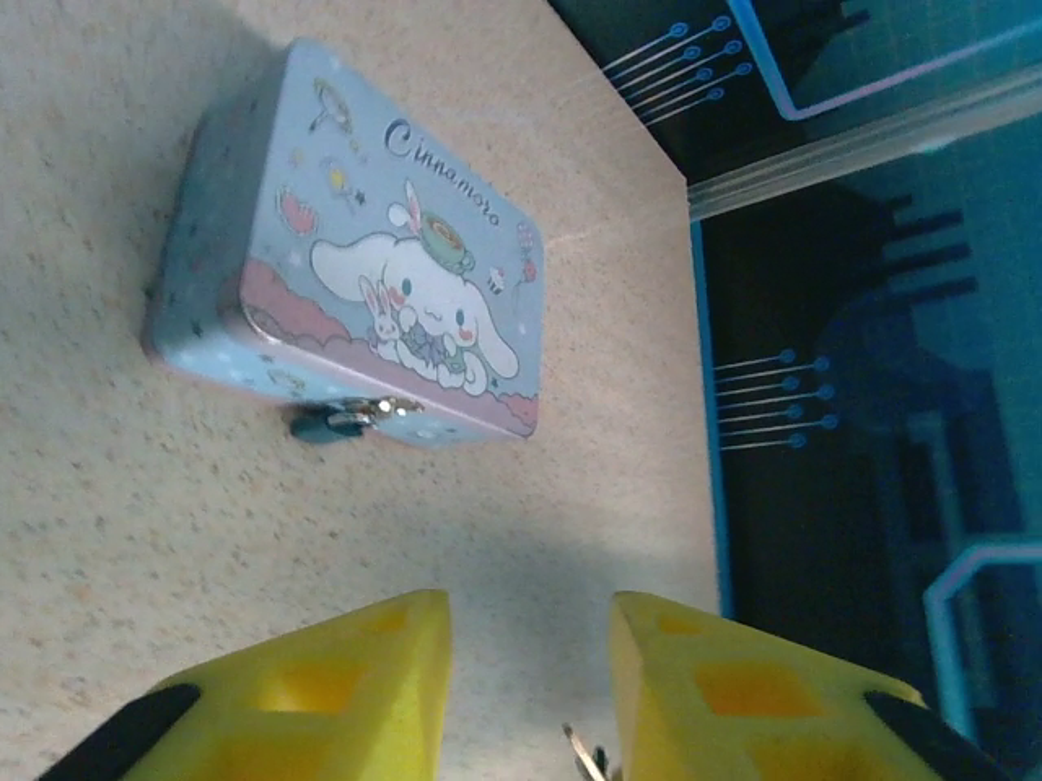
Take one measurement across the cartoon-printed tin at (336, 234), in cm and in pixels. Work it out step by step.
True size ~ 18.2 cm
Opposite edges: (181, 187), (542, 297)
Size in pixels = sqrt((542 - 181)**2 + (297 - 187)**2) = 377 px
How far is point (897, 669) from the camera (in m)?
0.654
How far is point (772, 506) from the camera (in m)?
0.768
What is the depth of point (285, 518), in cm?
28.9
